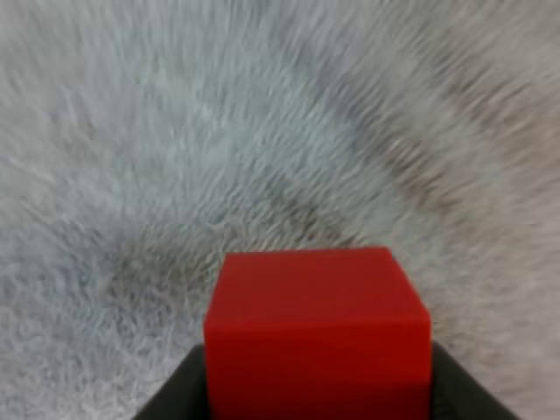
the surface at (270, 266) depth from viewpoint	11.4 cm
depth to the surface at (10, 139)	15.9 cm
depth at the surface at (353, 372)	8.9 cm
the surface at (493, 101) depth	15.9 cm
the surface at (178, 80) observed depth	15.5 cm
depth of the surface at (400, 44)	15.4 cm
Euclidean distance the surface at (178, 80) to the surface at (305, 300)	8.8 cm
